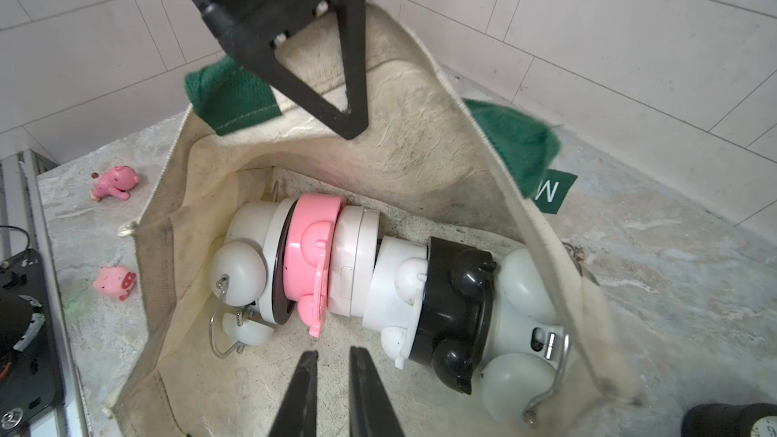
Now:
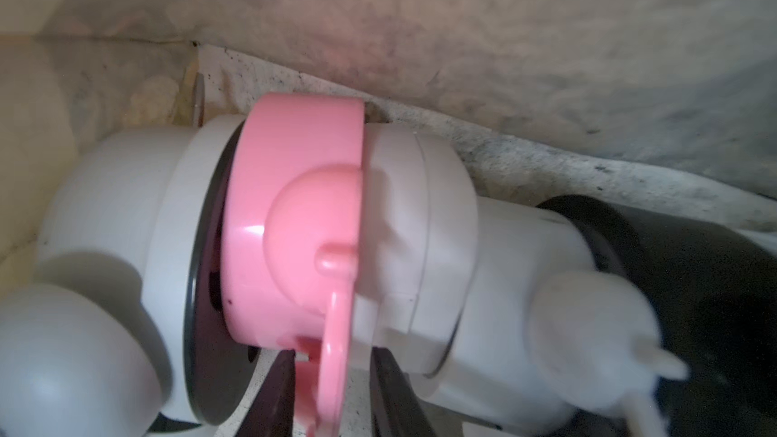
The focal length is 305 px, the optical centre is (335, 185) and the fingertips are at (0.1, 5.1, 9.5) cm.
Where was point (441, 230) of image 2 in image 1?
[361, 243]
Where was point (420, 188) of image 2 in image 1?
[356, 230]
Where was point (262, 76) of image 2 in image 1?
[302, 181]
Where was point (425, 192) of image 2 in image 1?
[357, 231]
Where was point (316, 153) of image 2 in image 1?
[319, 216]
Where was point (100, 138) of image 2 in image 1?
[243, 203]
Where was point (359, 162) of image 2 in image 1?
[334, 220]
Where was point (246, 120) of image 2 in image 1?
[297, 200]
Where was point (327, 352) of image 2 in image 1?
[317, 275]
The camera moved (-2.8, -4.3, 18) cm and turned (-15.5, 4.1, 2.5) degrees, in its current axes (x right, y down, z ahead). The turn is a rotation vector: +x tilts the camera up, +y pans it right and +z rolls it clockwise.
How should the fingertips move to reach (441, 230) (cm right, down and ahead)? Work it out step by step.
In image 1: (361, 243)
Lens distortion: small
Without the rotation = (361, 243) rotated by (15.5, -4.1, -2.5) degrees = (339, 159)
Shift in x = 339 - 441 = -102 px
Pixels from centre = 339 - 335 = 4 px
Depth = (focal length · move right - pixels from centre · move ahead) / shift = (305 · (-2.8) - 4 · 18) / (-102) = (-854 - 72) / (-102) = -926 / (-102) = 9.1 cm
Right of the camera ≈ 3.1 cm
Down from the camera ≈ 1.2 cm
Offset = (right, down, depth) - fingertips = (3.1, 1.2, 9.1) - (0.1, 5.1, 9.5) = (3.0, -3.9, -0.4) cm
If I closed now, would that point be between the fingertips? no
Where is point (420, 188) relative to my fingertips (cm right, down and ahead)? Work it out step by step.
In image 1: (356, 230)
Lens distortion: small
Without the rotation = (356, 230) rotated by (15.5, -4.1, -2.5) degrees = (334, 146)
Shift in x = 334 - 420 = -86 px
Pixels from centre = 334 - 335 = -1 px
Depth = (focal length · move right - pixels from centre · move ahead) / shift = (305 · (-2.8) - (-1) · 18) / (-86) = (-854 - (-18)) / (-86) = -836 / (-86) = 9.7 cm
Right of the camera = (x - centre x) · depth / focal length = (420 - 335) · 9.7 / 305 = 2.7 cm
Down from the camera = (y - centre y) · depth / focal length = (188 - 185) · 9.7 / 305 = 0.1 cm
Offset = (right, down, depth) - fingertips = (2.7, 0.1, 9.7) - (0.1, 5.1, 9.5) = (2.6, -5.0, 0.2) cm
If I closed now, would that point be between the fingertips? no
